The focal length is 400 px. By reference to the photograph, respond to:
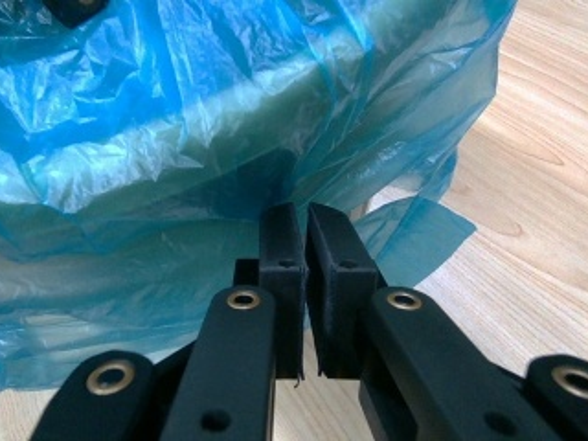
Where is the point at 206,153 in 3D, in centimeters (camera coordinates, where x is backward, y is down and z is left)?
(-8.2, -1.4, 1.8)

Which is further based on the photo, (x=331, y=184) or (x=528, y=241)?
(x=528, y=241)

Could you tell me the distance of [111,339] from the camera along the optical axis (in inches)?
5.26

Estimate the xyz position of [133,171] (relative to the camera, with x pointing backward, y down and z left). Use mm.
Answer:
(-78, -10, 32)

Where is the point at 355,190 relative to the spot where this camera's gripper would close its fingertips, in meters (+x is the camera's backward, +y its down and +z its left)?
(-0.044, -0.018, -0.024)

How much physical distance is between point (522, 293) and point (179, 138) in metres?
0.229

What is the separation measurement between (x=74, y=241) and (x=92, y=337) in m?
0.061

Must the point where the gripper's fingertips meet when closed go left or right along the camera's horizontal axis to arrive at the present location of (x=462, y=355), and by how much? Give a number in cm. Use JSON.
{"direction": "right", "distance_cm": 2.5}

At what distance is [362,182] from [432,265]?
116 mm

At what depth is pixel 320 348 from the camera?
0.083 meters

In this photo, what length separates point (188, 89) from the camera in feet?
0.268

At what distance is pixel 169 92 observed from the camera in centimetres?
8.2

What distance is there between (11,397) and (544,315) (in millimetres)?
320

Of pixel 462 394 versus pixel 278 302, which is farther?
pixel 278 302

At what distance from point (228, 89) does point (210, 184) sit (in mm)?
22

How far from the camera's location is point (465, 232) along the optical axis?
26.1 cm

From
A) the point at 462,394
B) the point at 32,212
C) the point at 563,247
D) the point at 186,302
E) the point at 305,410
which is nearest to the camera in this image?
the point at 462,394

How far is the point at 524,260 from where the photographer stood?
0.250 metres

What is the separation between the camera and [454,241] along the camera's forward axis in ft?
0.840

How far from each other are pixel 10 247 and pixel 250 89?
62mm

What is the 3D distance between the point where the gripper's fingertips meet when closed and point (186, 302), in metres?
0.043

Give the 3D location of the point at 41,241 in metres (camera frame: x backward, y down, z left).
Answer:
(-0.078, 0.004, 0.052)

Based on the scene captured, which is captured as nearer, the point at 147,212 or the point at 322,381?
the point at 147,212

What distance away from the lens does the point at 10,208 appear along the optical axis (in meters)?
0.072

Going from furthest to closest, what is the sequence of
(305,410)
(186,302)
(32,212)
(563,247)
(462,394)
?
(563,247)
(305,410)
(186,302)
(32,212)
(462,394)

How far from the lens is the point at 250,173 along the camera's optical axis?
92mm

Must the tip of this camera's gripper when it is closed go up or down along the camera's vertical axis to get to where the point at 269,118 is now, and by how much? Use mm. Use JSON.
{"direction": "up", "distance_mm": 32}
